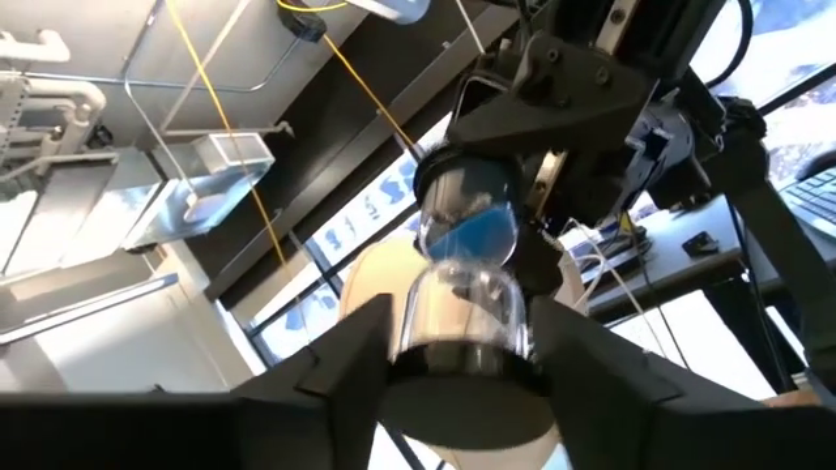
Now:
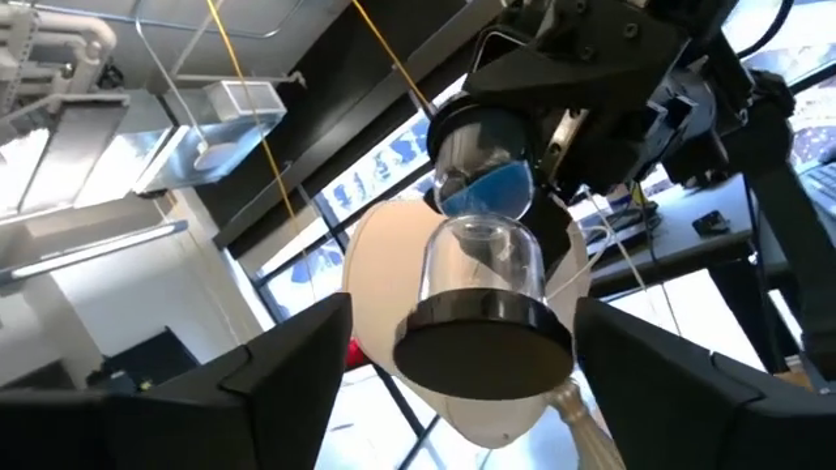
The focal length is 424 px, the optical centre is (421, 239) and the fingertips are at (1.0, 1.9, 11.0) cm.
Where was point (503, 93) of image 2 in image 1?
[483, 142]
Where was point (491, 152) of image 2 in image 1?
[474, 197]
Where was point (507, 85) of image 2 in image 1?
[487, 134]
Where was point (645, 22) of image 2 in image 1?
[615, 69]
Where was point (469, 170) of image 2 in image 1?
[453, 215]
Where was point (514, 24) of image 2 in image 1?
[492, 68]
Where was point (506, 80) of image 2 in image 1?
[485, 129]
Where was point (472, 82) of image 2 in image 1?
[453, 131]
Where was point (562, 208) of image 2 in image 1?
[551, 244]
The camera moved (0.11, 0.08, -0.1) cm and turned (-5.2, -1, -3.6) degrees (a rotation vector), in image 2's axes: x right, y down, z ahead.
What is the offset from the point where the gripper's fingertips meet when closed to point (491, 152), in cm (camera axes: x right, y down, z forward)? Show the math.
In image 1: (474, 197)
Lens distortion: small
With the camera's turn undone = (474, 197) rotated by (5.2, 1, 3.6) degrees = (486, 161)
Parallax in y = 161 - 152 = 9 px, too small to triangulate
Depth ≈ 14.8 cm
Right of the camera = (x - centre x) × depth / focal length = (491 - 421) × 14.8 / 424 = 2.4 cm
Down from the camera = (y - centre y) × depth / focal length = (152 - 239) × 14.8 / 424 = -3.0 cm
Offset = (right, down, depth) - fingertips = (2.4, -3.0, 14.8) - (1.0, 1.9, 11.0) = (1.4, -4.9, 3.8) cm
Between the fingers? no
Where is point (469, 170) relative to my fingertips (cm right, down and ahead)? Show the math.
In image 1: (453, 215)
Lens distortion: small
With the camera's turn undone = (453, 215) rotated by (5.2, 1, 3.6) degrees = (463, 178)
Parallax in y = 178 - 170 = 8 px, too small to triangulate
Depth ≈ 14.7 cm
Right of the camera = (x - centre x) × depth / focal length = (469 - 421) × 14.7 / 424 = 1.7 cm
Down from the camera = (y - centre y) × depth / focal length = (170 - 239) × 14.7 / 424 = -2.4 cm
Offset = (right, down, depth) - fingertips = (1.7, -2.4, 14.7) - (1.0, 1.9, 11.0) = (0.7, -4.3, 3.7) cm
Between the fingers? no
